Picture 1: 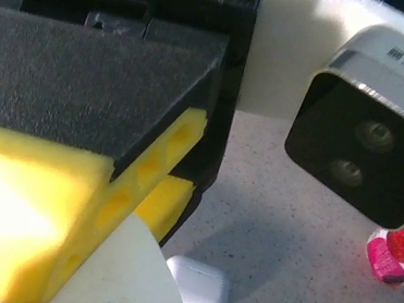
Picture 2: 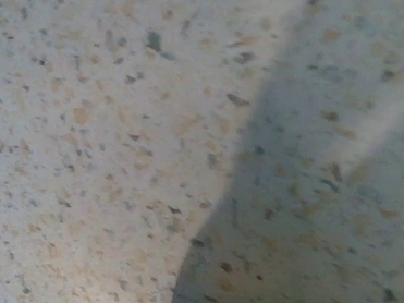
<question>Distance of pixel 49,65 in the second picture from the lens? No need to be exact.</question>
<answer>about 102 mm</answer>
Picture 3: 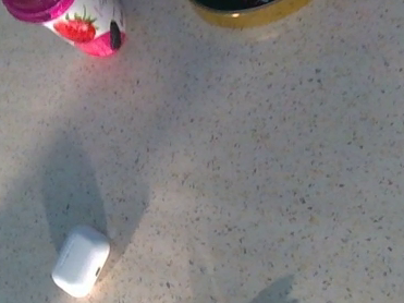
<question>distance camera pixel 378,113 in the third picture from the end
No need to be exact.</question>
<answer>about 104 mm</answer>
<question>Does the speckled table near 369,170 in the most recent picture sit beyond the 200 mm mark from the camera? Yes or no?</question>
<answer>yes</answer>
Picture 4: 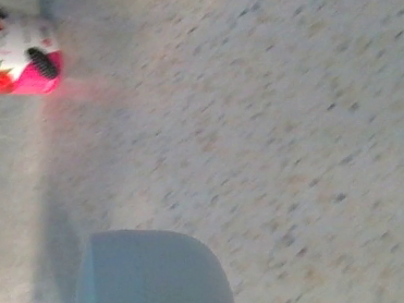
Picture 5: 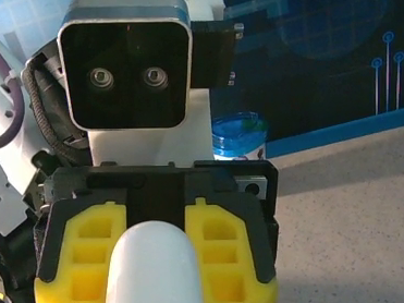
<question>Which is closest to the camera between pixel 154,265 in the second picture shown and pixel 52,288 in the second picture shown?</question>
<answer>pixel 154,265 in the second picture shown</answer>
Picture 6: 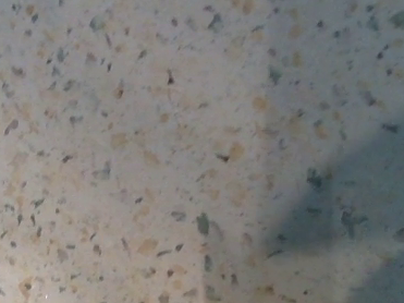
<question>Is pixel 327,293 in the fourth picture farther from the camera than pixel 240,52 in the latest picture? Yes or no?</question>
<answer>yes</answer>
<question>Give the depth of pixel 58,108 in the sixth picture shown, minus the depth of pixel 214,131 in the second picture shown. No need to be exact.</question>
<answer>20 mm</answer>
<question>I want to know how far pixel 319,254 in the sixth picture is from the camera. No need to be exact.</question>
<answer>about 96 mm</answer>
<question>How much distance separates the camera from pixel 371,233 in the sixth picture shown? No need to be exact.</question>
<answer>about 94 mm</answer>
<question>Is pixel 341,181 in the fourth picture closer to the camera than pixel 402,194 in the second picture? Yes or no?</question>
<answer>no</answer>
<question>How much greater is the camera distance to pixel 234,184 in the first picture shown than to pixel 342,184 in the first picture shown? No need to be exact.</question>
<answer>about 358 mm</answer>
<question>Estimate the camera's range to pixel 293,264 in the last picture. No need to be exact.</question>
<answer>about 97 mm</answer>
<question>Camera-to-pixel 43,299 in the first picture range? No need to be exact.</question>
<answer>about 80 mm</answer>
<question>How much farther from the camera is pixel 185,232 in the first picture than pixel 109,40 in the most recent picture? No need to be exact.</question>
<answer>309 mm</answer>
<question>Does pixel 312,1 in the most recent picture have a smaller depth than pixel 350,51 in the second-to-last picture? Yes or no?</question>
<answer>yes</answer>
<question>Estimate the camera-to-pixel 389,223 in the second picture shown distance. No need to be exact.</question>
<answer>about 70 mm</answer>
